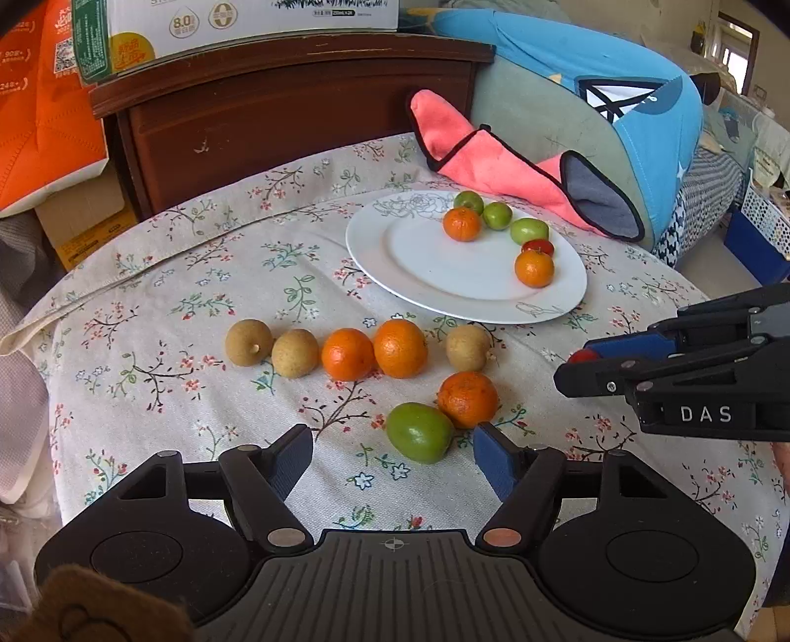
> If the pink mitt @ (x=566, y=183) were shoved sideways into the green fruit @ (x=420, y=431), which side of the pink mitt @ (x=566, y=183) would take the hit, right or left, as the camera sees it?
left
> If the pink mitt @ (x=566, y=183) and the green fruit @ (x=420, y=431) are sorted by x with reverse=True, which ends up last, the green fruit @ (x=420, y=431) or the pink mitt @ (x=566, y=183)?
the green fruit
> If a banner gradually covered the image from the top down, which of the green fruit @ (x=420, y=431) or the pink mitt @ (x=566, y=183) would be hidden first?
the pink mitt
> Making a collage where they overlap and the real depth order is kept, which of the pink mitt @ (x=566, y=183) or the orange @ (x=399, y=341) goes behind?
the pink mitt
